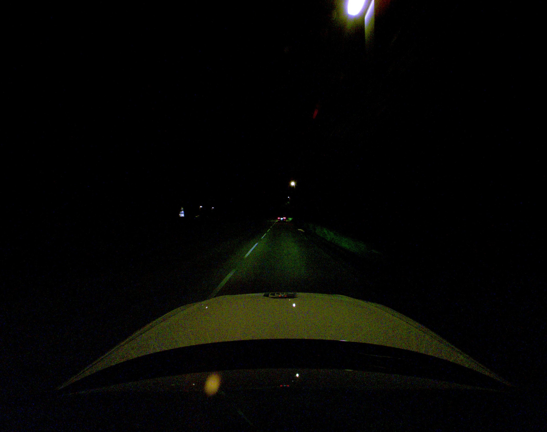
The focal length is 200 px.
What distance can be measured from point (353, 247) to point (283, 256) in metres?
2.51

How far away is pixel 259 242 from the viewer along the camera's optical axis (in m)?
12.3

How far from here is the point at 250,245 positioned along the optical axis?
10.9 m

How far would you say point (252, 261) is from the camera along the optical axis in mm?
6997

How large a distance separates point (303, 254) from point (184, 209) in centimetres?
979

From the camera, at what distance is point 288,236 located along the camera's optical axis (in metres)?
14.7

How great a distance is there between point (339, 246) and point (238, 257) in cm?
423

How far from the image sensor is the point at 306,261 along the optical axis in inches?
268

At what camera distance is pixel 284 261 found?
697 centimetres

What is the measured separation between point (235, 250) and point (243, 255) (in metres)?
1.48

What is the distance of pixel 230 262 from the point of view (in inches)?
275

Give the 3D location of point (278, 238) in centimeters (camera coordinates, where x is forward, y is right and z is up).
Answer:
(1405, 9, -159)

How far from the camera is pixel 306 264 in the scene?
21.0ft

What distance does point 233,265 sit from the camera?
6581 mm

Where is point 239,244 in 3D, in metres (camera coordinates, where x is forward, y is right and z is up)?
(11.37, -2.10, -1.63)

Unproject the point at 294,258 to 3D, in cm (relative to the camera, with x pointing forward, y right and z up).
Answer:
(740, 62, -154)
